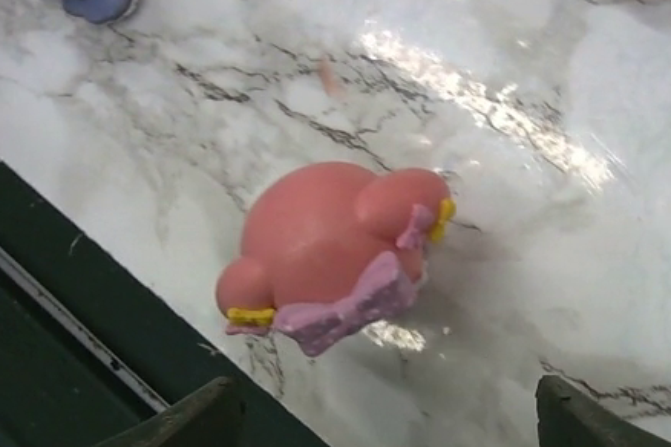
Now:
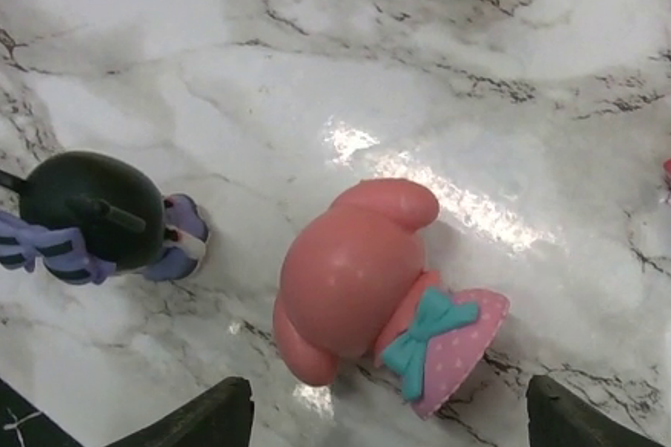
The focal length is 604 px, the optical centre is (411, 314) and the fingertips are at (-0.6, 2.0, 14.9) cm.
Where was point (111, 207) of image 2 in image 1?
out of view
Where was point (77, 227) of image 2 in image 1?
out of view
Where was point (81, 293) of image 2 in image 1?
[35, 44]
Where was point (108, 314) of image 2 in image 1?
[58, 65]
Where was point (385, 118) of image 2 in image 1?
out of view
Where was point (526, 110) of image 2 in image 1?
out of view
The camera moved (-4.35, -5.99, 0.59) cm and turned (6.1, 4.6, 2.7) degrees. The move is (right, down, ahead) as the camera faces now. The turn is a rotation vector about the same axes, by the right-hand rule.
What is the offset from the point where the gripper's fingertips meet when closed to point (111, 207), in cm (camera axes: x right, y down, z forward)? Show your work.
Same point in image 1: out of view, so can't triangulate
Depth ≈ 14.7 cm
Right of the camera = (x - centre x) * depth / focal length = (111 - 411) * 14.7 / 604 = -7.3 cm
Down from the camera = (y - centre y) * depth / focal length = (207 - 314) * 14.7 / 604 = -2.6 cm
From the fingertips = (right, down, depth) - fingertips = (-7.3, -2.6, 14.7) - (-0.6, 2.0, 14.9) = (-6.7, -4.6, -0.2) cm
Would closing now pinch that exact spot? no
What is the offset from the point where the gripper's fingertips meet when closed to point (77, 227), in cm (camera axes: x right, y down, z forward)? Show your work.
Same point in image 1: out of view, so can't triangulate
Depth ≈ 14.3 cm
Right of the camera = (x - centre x) * depth / focal length = (77 - 411) * 14.3 / 604 = -7.9 cm
Down from the camera = (y - centre y) * depth / focal length = (227 - 314) * 14.3 / 604 = -2.1 cm
From the fingertips = (right, down, depth) - fingertips = (-7.9, -2.1, 14.3) - (-0.6, 2.0, 14.9) = (-7.3, -4.1, -0.6) cm
Would closing now pinch that exact spot? no
